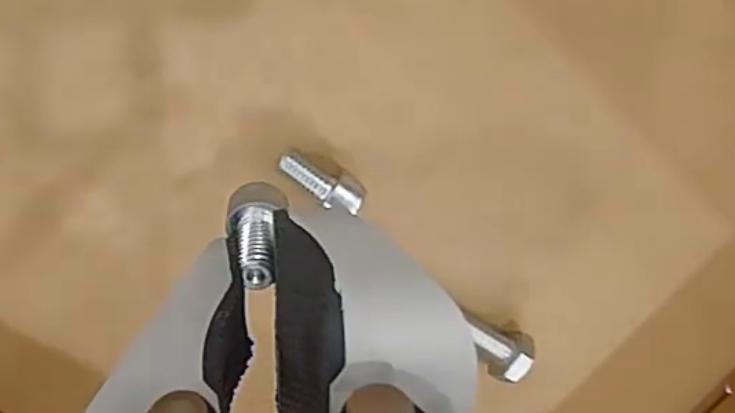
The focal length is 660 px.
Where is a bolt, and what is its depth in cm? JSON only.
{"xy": [332, 186], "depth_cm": 15.7}
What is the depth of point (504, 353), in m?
0.18
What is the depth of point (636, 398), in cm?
20.3
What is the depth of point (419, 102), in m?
0.16
